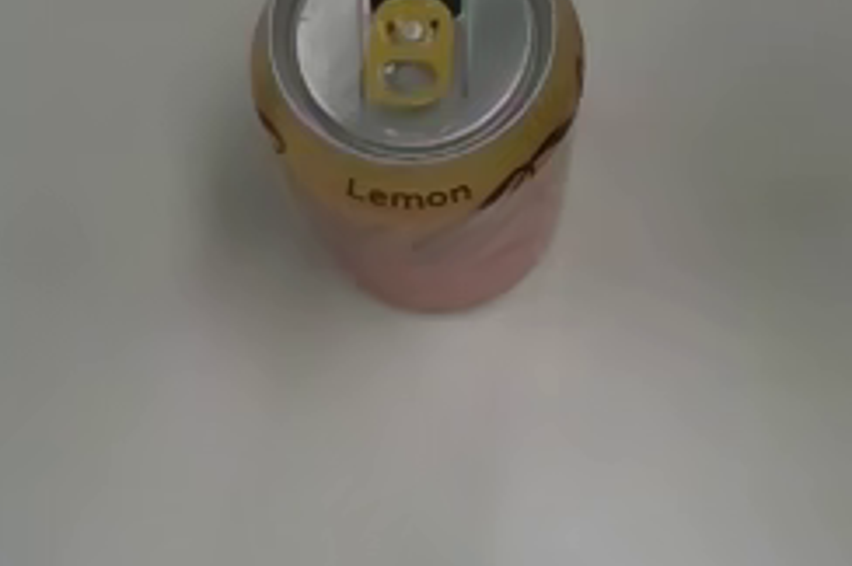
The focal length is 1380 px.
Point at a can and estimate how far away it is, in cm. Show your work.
Location: (431, 96)
Edges: (256, 104), (577, 104)
Size in the image = 577 − 256 = 321 px
Real size ≈ 6.3 cm
Distance = focal length × real size ÷ size in the image = 1380 × 6.3 ÷ 321 = 27.1 cm
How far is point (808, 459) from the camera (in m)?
0.355
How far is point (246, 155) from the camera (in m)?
0.384
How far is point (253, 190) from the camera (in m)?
0.380
